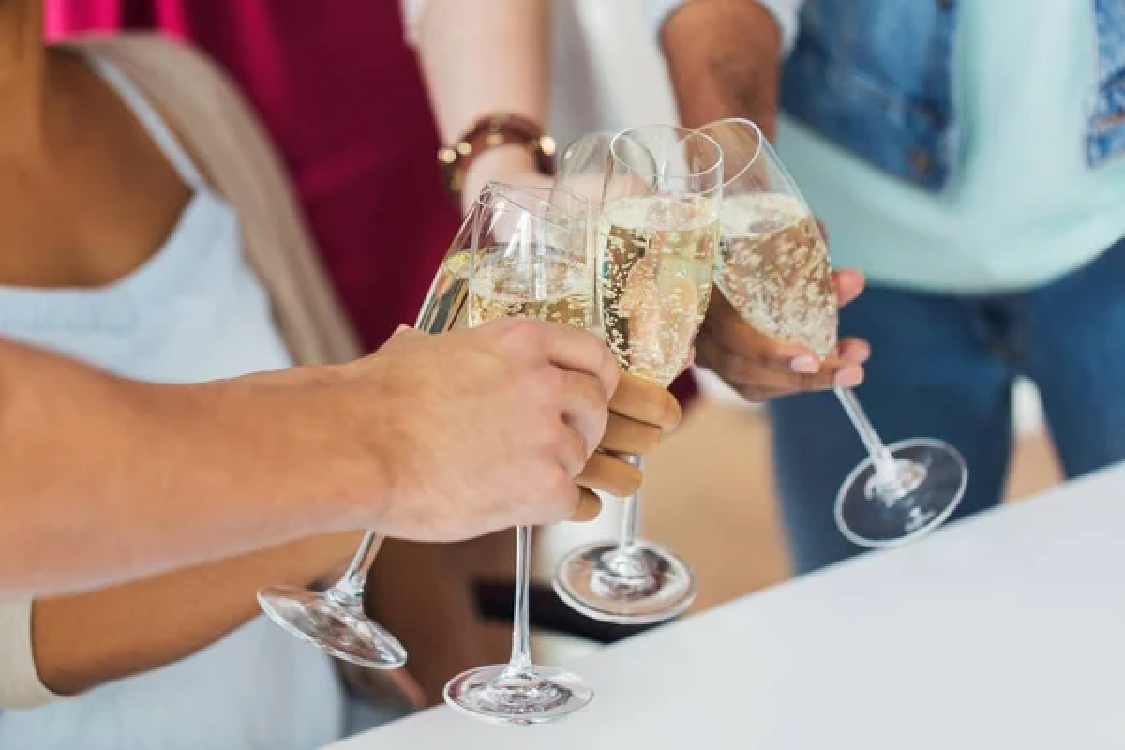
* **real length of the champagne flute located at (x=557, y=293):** 22.0 cm
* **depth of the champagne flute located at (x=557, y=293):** 82.2 cm
